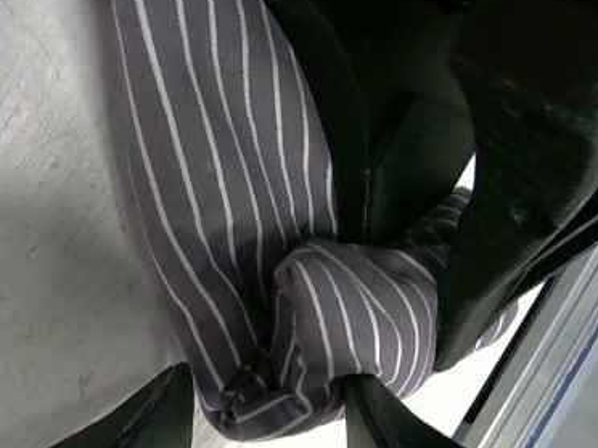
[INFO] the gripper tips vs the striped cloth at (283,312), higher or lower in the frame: Lower.
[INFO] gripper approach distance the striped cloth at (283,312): 0.6 in.
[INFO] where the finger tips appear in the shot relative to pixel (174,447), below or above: Above.
